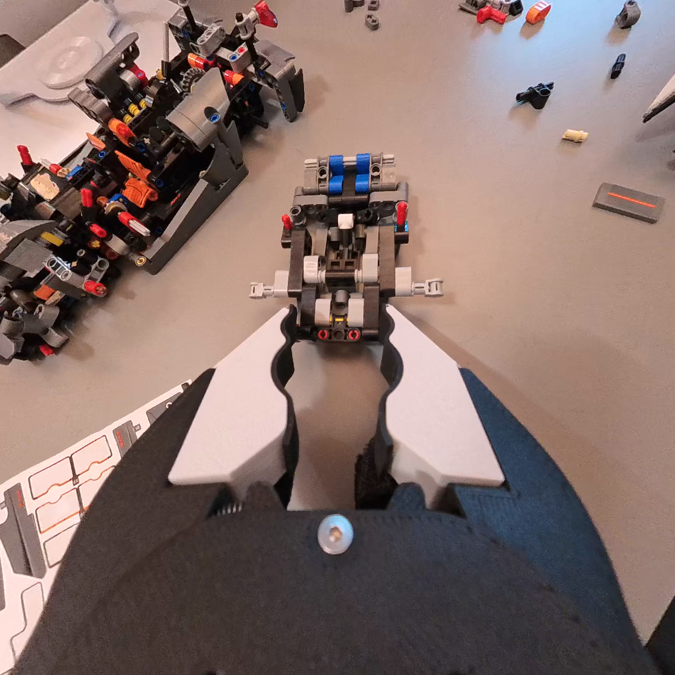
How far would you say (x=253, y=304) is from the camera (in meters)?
0.180

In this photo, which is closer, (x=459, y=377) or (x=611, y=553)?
(x=459, y=377)

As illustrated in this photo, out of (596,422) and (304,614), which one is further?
(596,422)

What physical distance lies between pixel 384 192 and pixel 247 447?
0.509 ft

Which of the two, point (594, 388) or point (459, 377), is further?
point (594, 388)

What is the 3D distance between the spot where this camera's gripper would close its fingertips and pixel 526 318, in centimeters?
10.5

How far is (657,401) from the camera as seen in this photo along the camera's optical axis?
13.7 cm

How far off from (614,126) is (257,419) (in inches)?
10.85

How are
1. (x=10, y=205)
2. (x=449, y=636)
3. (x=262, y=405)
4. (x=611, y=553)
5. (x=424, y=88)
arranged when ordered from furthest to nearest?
(x=424, y=88)
(x=10, y=205)
(x=611, y=553)
(x=262, y=405)
(x=449, y=636)

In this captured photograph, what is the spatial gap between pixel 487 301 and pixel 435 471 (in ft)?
0.420

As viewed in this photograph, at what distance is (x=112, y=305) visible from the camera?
0.193 metres

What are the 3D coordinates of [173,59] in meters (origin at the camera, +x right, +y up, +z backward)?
(-0.124, 0.211, -0.215)

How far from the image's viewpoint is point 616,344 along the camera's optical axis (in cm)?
14.7

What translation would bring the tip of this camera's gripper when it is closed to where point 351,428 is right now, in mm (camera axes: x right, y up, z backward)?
(8, -64, 0)

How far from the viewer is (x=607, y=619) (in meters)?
0.043

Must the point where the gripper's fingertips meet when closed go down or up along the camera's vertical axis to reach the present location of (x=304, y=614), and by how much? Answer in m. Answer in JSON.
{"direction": "down", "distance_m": 0.055}

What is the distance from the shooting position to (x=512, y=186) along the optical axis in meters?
0.180

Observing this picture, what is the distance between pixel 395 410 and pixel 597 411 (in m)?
0.129

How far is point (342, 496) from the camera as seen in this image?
14.4 centimetres

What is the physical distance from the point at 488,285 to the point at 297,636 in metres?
0.172

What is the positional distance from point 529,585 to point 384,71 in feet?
0.997

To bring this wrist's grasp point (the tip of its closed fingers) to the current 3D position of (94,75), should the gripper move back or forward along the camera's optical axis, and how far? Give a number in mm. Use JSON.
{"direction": "forward", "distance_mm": 37}

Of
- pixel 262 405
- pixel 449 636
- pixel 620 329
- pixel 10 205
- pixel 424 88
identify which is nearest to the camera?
pixel 449 636

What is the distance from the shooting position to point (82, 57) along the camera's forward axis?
0.256 metres

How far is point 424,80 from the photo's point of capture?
0.214 meters

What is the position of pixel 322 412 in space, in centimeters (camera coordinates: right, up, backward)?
(-0.8, -4.1, -15.6)

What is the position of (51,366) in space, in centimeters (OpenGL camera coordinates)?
(-18.7, -1.9, -18.5)
